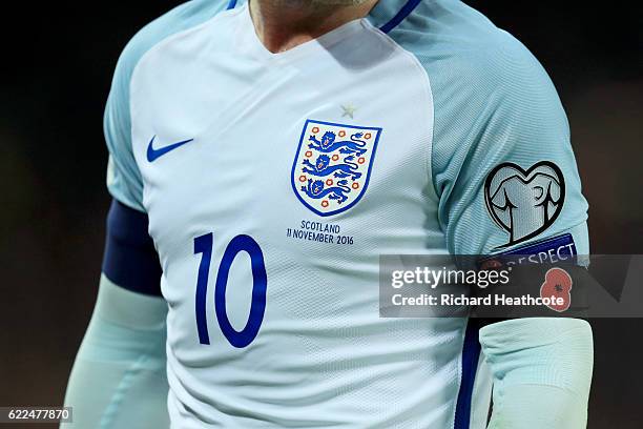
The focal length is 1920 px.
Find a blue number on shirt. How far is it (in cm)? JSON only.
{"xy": [222, 285], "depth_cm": 184.7}
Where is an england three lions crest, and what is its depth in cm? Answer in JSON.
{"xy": [333, 165], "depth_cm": 179.8}
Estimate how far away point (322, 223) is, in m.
1.792
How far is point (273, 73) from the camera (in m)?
1.865
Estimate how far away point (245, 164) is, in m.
1.837
